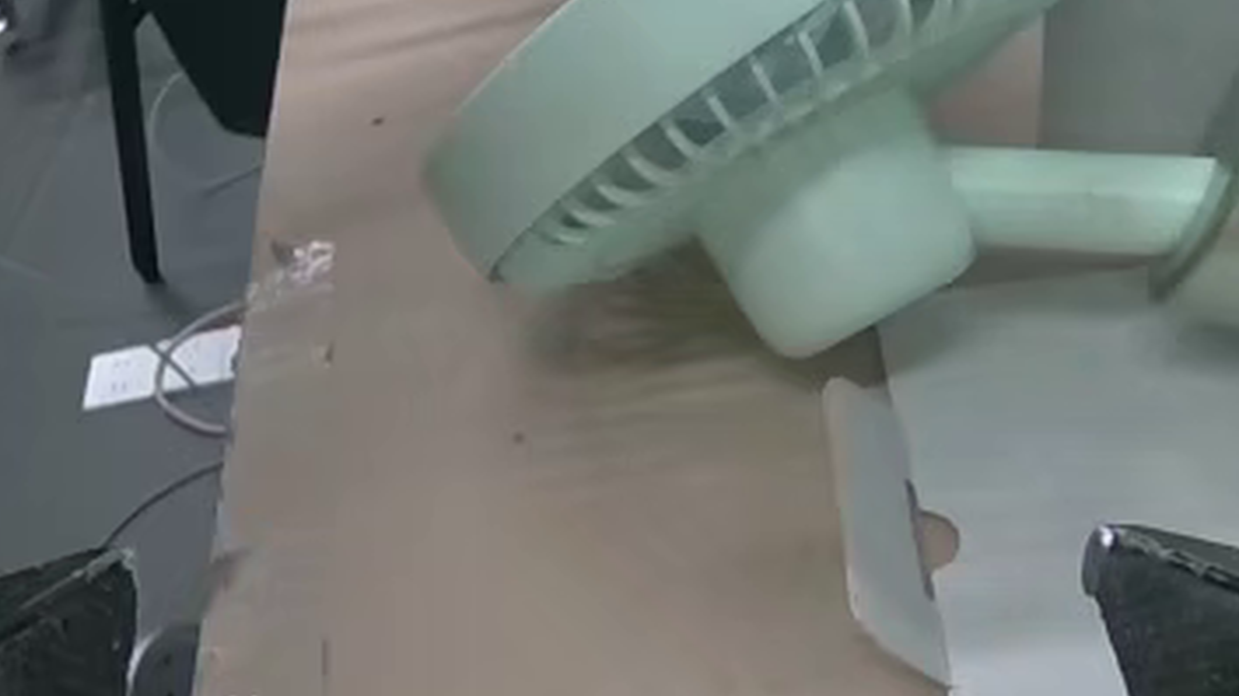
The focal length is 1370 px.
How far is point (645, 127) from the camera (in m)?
0.232
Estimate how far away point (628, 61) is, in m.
0.228
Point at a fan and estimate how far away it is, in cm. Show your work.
Position in the image: (719, 99)
Edge pixels: (483, 264), (1044, 10)
Span in the image = sqrt((1044 - 483)^2 + (264 - 10)^2) = 616 px
True span ≈ 11.3 cm
Depth = focal length * true span / span in the image = 1370 * 11.3 / 616 = 25.1 cm
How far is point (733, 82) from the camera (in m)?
0.228
